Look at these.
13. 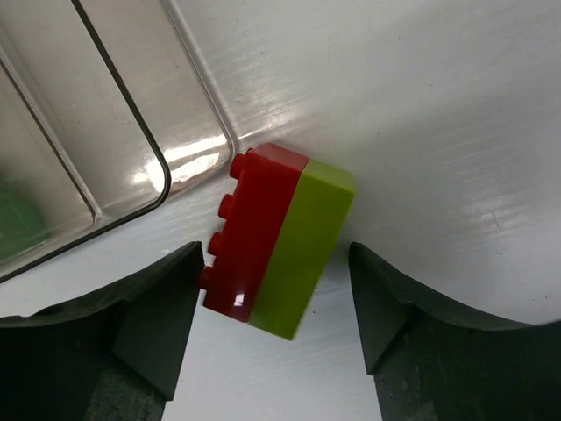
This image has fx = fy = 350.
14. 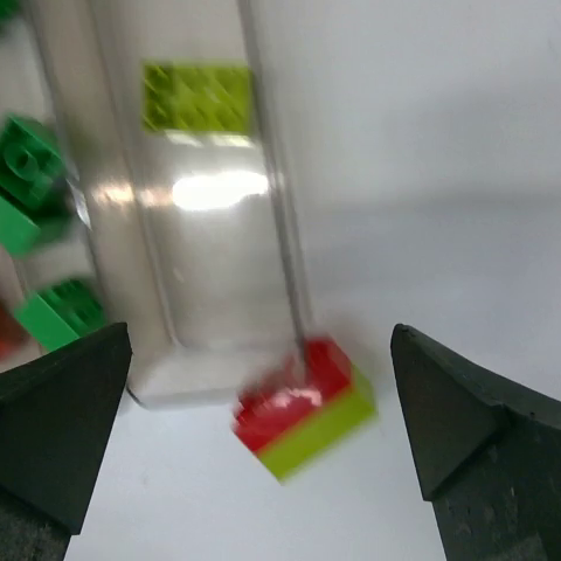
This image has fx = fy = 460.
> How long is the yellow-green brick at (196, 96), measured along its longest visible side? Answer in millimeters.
47
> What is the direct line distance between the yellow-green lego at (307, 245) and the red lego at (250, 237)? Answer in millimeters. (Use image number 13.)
20
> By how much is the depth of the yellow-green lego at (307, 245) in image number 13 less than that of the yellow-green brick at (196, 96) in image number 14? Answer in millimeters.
82
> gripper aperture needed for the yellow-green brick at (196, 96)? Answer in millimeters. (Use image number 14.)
29
